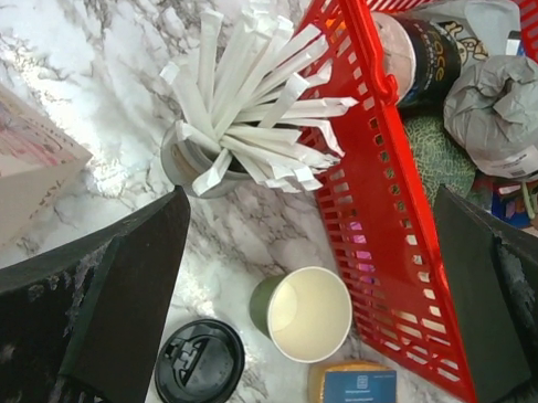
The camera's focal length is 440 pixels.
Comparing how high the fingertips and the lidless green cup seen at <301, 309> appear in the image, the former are higher.
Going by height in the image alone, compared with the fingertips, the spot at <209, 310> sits lower.
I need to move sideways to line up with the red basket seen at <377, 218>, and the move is 5.6 centimetres to the right.
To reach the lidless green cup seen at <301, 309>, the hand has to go left.
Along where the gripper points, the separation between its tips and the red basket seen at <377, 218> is 13.8 centimetres.
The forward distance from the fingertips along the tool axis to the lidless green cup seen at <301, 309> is 8.3 centimetres.
